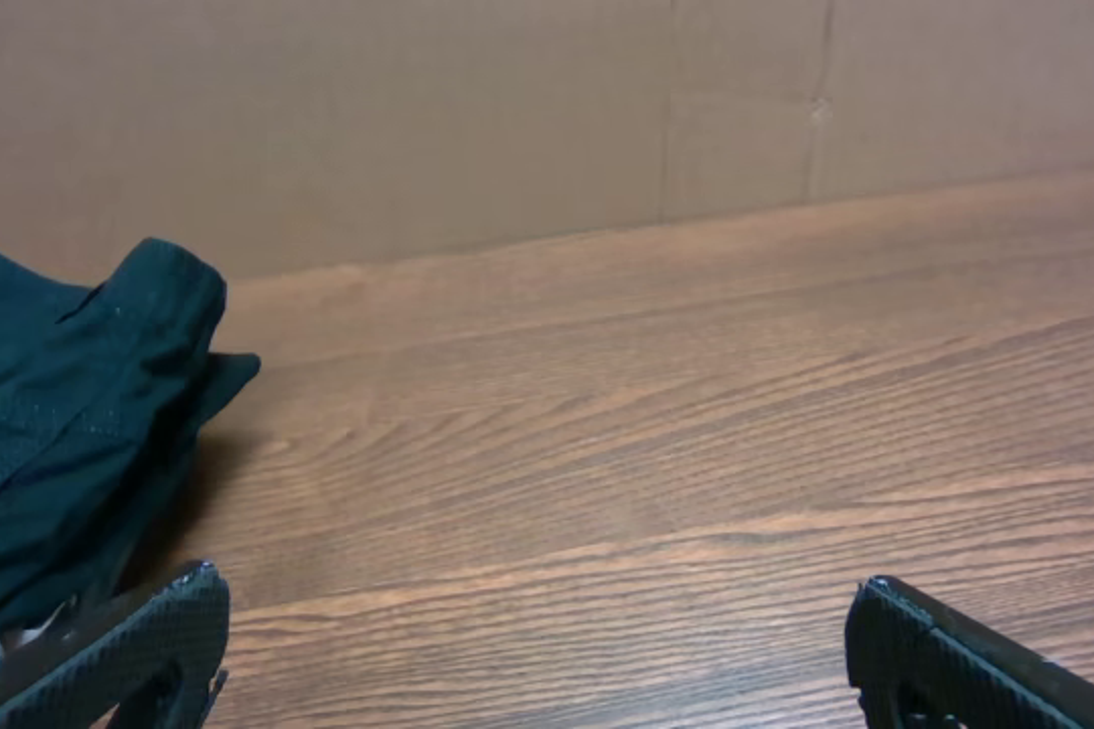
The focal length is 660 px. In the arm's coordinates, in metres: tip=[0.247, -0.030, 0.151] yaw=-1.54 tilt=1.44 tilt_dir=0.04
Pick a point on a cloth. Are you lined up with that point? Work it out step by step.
Cloth: at (61, 383)
Going straight down, the gripper lands: below the image
Error right in the image ≈ -0.194 m
Error up in the image ≈ 0.150 m
Image right, in the arm's axes = (cos(yaw), sin(yaw)) = (cos(-1.54), sin(-1.54)) = (0.031, -1.000)
Image up, in the arm's axes = (-sin(yaw), cos(yaw)) = (1.000, 0.031)
Move = error right × image right + error up × image up = -0.194 × (0.031, -1.000) + 0.150 × (1.000, 0.031) = (0.144, 0.199) m
Target = tip + move = (0.247, -0.030) + (0.144, 0.199) = (0.391, 0.169) m
Length of the move = √(0.144² + 0.199²) = 0.246 m
Lined up (within 0.02 m)? 0.246 ≥ 0.02, so no
